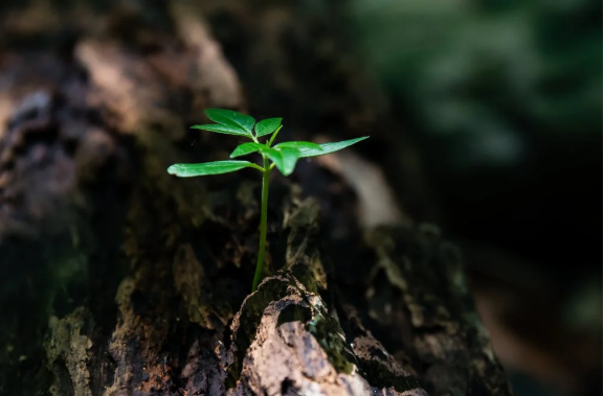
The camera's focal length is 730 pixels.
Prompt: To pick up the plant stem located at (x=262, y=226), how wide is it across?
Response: 2 mm

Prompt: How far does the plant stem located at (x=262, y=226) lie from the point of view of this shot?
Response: 240 mm

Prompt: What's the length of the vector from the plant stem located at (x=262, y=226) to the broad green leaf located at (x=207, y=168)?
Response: 33 mm

